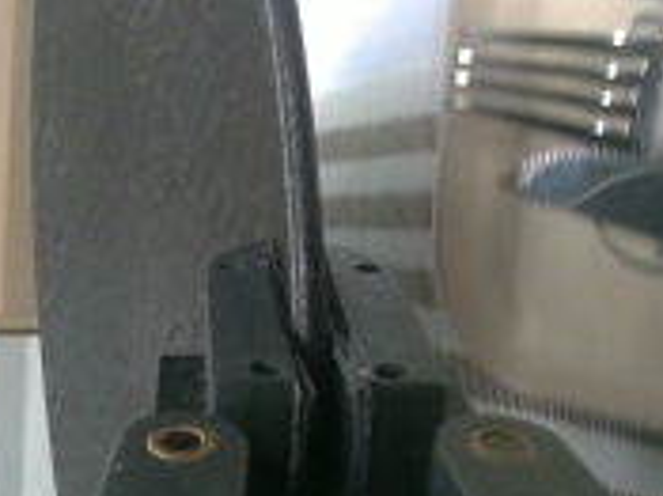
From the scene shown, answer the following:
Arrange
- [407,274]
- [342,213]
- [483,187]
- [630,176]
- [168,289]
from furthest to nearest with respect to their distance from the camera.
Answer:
1. [342,213]
2. [407,274]
3. [483,187]
4. [630,176]
5. [168,289]

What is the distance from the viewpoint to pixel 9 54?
142.4 centimetres

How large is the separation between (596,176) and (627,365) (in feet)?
0.140

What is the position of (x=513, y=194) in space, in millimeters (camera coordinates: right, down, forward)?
(44, -13, 216)

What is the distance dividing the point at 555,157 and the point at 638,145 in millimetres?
22

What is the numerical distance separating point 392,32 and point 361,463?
20.5cm

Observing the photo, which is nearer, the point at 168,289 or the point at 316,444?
the point at 316,444

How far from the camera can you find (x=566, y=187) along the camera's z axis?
203 millimetres

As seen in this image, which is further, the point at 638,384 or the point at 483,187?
the point at 483,187

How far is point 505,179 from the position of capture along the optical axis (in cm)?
21.7

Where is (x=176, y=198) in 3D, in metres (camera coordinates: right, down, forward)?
(-0.032, -0.010, 0.164)

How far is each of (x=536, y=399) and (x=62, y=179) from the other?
135 mm

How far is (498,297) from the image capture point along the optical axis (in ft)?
0.709

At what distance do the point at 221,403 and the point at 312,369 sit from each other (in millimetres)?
13

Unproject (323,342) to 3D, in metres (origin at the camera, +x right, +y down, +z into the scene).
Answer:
(-0.001, 0.010, 0.091)

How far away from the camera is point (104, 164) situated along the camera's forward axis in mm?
195

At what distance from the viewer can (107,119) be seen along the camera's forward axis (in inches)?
7.54

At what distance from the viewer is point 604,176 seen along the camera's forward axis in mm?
195

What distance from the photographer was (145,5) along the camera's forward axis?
168mm

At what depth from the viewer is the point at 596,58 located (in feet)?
0.648

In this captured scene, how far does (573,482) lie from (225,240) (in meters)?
0.081

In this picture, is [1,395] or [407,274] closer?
[407,274]

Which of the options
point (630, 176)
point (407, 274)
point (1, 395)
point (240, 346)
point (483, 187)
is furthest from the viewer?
point (1, 395)
